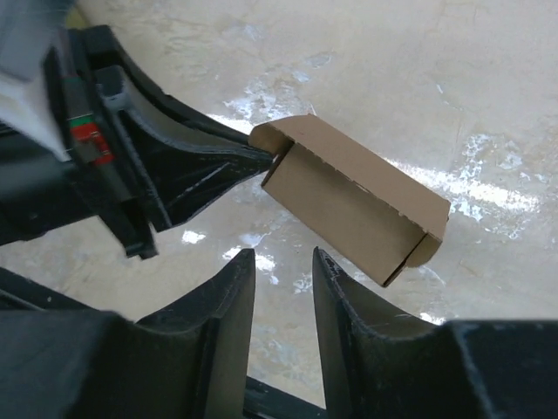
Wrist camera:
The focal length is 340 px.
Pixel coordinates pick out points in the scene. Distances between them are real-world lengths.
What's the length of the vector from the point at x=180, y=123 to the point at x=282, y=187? Measured in 3D, the distance from the point at x=180, y=123 to the point at x=282, y=187 is 88 millimeters.
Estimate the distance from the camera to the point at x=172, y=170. The depth at the point at x=172, y=170 is 181 millimeters.
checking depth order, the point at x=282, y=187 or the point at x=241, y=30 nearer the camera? Weighing the point at x=282, y=187 against the point at x=241, y=30 for camera distance, the nearer is the point at x=282, y=187.
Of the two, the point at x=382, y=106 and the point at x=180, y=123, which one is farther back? Comparing the point at x=382, y=106 with the point at x=180, y=123, the object at greater depth is the point at x=382, y=106.
